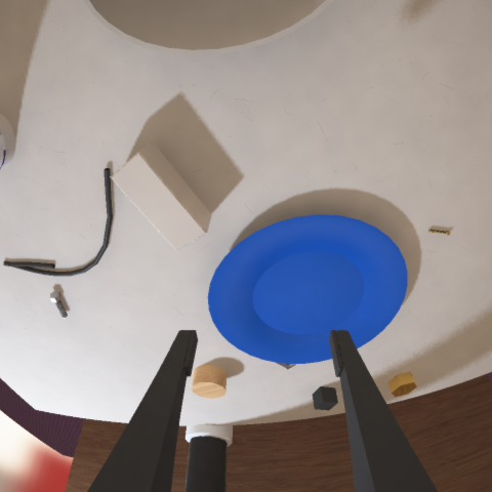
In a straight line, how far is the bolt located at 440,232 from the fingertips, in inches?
Around 8.5 inches.
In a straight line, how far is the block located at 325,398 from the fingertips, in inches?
Around 12.5 inches.
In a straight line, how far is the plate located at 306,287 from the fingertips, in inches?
Around 6.1 inches.
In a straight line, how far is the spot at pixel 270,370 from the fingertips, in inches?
Around 10.5 inches.
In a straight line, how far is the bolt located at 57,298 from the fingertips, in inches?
Around 11.0 inches.
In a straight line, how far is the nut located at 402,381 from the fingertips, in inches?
Around 14.3 inches.
